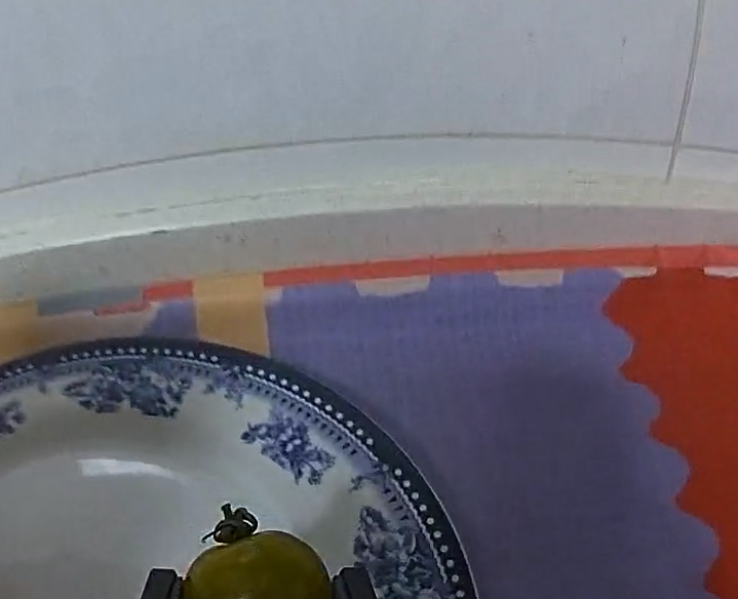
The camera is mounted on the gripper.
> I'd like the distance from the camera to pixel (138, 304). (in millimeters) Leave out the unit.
218
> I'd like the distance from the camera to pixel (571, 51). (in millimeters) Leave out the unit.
202
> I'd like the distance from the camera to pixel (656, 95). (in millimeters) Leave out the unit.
214
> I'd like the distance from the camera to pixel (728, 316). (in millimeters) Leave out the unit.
227
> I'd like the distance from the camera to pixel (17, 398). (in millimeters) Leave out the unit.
190
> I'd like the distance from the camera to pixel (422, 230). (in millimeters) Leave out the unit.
224
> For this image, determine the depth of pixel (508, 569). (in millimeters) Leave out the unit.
159
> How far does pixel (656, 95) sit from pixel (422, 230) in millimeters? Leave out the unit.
106
